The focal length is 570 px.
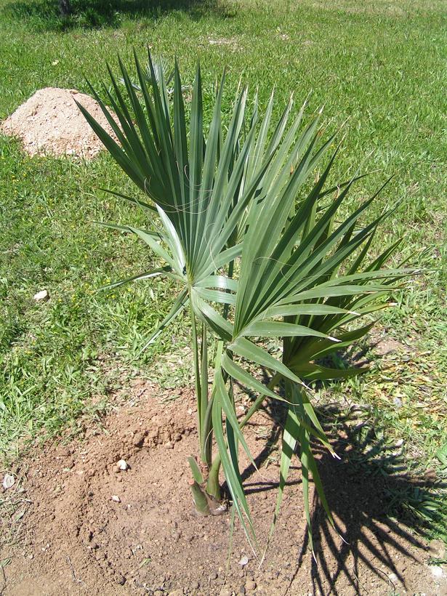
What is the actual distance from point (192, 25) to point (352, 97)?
14.8 feet

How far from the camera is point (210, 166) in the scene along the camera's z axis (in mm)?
1853

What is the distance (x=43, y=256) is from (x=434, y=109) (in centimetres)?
451

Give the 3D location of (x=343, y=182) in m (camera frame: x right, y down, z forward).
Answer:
(0.95, -0.92, 4.46)

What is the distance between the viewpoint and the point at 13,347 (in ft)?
10.5

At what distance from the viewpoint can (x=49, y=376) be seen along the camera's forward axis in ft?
9.95

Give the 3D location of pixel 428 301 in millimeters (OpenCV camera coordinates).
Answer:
(1287, 21, 3551)

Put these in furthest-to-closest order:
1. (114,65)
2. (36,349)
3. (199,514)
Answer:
(114,65), (36,349), (199,514)

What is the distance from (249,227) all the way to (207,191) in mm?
336

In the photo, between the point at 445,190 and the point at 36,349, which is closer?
the point at 36,349

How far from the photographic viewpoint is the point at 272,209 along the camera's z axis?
1.58m

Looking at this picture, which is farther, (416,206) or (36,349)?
(416,206)

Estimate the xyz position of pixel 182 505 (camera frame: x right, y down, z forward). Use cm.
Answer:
(-18, 92, 250)

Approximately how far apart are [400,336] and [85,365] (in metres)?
1.82

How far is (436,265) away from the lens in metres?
3.81

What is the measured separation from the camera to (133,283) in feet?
12.1

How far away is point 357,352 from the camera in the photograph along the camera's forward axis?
3.25m

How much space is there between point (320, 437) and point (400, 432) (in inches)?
49.4

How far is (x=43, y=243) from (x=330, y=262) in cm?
284

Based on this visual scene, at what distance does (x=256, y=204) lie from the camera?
5.52 feet

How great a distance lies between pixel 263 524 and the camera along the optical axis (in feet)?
7.94

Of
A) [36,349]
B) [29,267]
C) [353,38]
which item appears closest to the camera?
[36,349]
